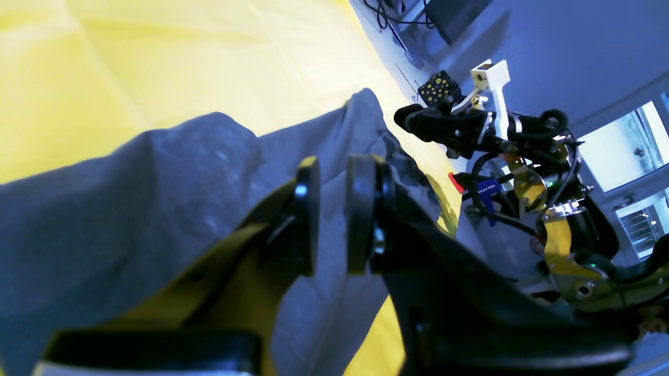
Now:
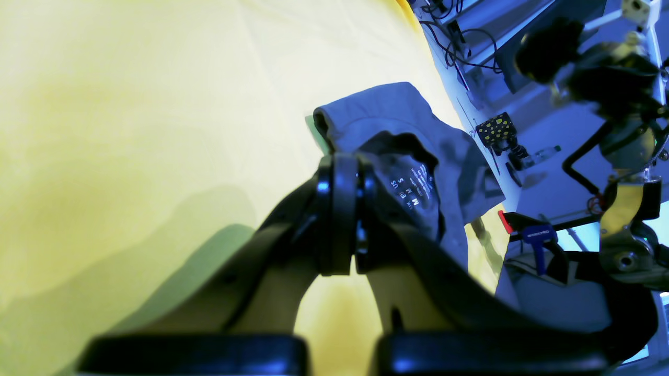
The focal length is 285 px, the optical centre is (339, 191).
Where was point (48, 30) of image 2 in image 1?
out of view
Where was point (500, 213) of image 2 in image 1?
[451, 175]
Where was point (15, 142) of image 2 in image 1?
out of view
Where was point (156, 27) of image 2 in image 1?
out of view
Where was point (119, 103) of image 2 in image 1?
out of view
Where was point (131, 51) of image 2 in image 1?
out of view
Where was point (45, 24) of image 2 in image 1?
out of view
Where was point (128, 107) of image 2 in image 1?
out of view
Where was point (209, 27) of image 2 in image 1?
[56, 73]
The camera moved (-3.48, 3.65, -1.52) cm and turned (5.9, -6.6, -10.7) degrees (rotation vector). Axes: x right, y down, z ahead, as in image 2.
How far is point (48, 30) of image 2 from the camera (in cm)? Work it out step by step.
Same point in image 1: out of view, so can't triangulate
Estimated depth ≈ 12.2 cm
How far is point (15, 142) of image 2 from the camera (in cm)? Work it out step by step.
Same point in image 1: out of view, so can't triangulate
Estimated depth ≈ 10.1 cm
